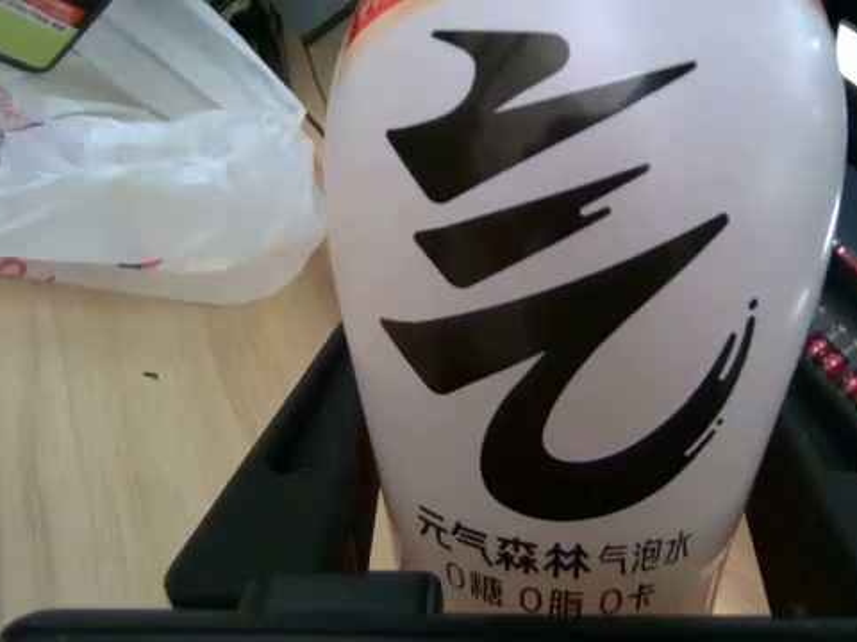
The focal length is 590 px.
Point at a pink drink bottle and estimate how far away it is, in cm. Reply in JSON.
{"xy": [584, 268], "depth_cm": 6.3}
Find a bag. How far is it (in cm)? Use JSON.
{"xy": [104, 179], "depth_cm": 19.4}
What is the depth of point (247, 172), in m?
0.25
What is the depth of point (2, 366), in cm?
17.3
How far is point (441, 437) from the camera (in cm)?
7.6
